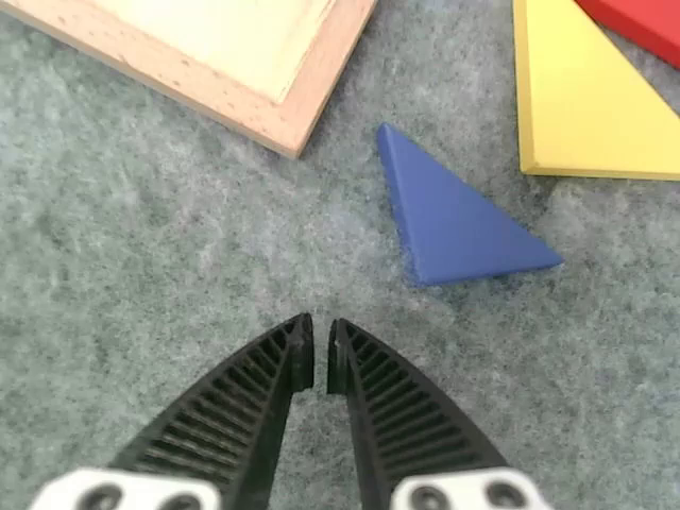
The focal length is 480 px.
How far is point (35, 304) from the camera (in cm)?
12.9
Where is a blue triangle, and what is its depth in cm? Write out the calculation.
Location: (452, 219)
Edges: (410, 273), (474, 188)
Span in pixels = √((474 - 410)² + (273 - 188)²) = 106 px
Actual span ≈ 3.2 cm
Depth = focal length · actual span / span in pixels = 480 · 3.2 / 106 = 14.5 cm
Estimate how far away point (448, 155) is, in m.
0.153
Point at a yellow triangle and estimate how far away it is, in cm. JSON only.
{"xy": [590, 96], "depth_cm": 15.6}
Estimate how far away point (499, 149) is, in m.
0.156
